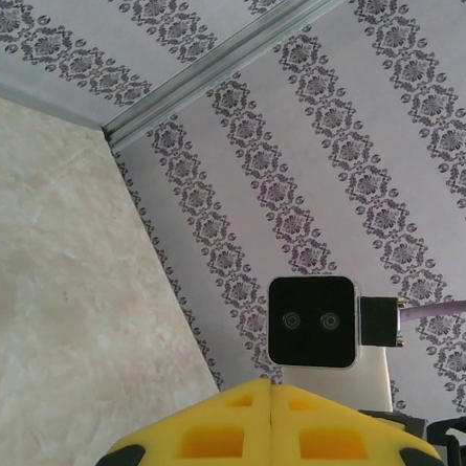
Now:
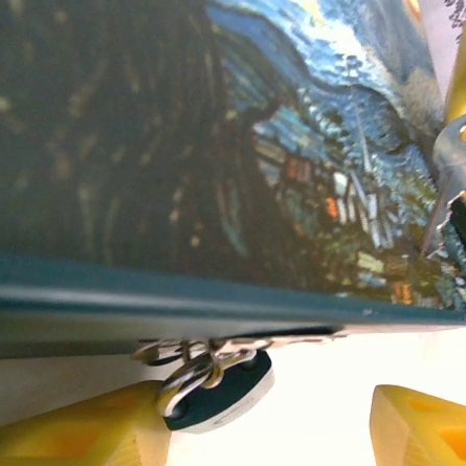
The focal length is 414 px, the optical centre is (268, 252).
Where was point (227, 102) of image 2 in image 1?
out of view
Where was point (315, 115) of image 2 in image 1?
out of view
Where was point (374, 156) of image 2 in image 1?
out of view
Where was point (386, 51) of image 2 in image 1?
out of view
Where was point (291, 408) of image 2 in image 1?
out of view
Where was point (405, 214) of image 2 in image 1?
out of view
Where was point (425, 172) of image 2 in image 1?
out of view
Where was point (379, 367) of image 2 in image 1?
out of view
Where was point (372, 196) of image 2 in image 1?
out of view
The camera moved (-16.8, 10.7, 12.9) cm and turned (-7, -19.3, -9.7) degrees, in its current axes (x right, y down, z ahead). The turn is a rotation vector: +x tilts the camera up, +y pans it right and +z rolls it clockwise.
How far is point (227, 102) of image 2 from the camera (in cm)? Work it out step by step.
Match in image 1: out of view, so can't triangulate
Depth ≈ 5.0 cm
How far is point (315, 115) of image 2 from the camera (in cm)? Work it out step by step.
Match in image 1: out of view, so can't triangulate
Depth ≈ 6.4 cm
